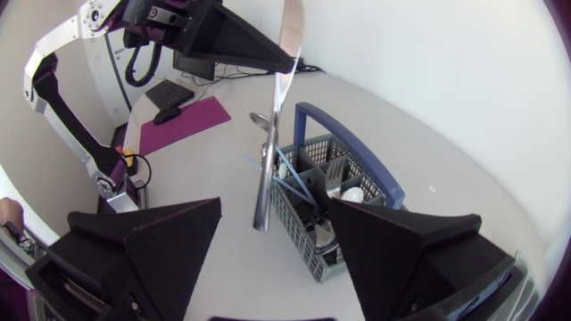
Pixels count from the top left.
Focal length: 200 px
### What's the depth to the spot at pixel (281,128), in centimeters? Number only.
61.7

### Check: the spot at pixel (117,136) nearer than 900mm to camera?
no

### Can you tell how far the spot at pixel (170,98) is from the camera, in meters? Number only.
0.846

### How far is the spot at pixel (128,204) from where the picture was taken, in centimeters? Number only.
34.2

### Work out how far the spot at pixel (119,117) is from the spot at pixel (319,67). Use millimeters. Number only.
2584

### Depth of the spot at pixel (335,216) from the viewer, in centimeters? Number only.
9.7

